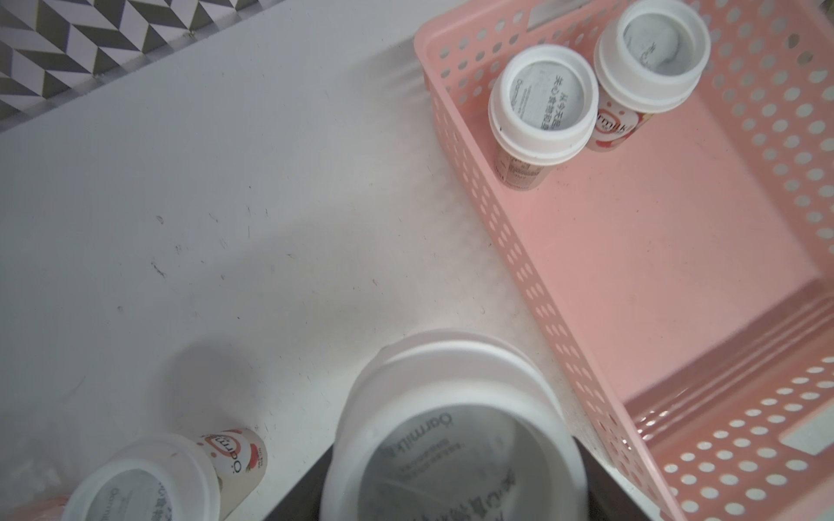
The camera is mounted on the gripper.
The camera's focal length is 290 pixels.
Input: For moving the yogurt cup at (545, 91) to the pink basket at (667, 248), state the direction in the image: up or down.
Output: down
Input: Quick check: is the yogurt cup more than 2 inches wide?
Output: yes
Input: Tell me which way the pink basket at (667, 248) should move sideways to be centred in the frame.
Output: left
